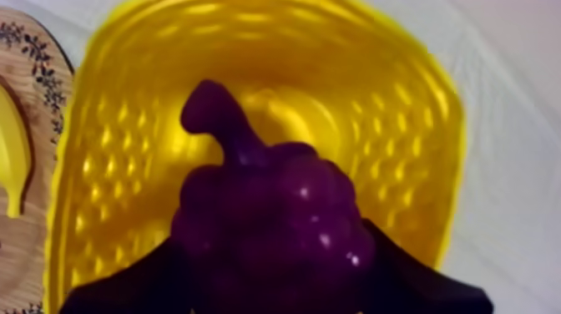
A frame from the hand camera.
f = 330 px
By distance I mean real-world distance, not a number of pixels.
Query: What is the direct line distance between the spot at pixel (184, 58) and the spot at pixel (315, 132)?
Result: ~107 millimeters
Query: Which has the larger distance to the camera, the spot at pixel (458, 254) or the spot at pixel (83, 148)?
Result: The spot at pixel (458, 254)
Query: distance between the spot at pixel (183, 67) and the spot at pixel (553, 26)?
Result: ~450 millimeters
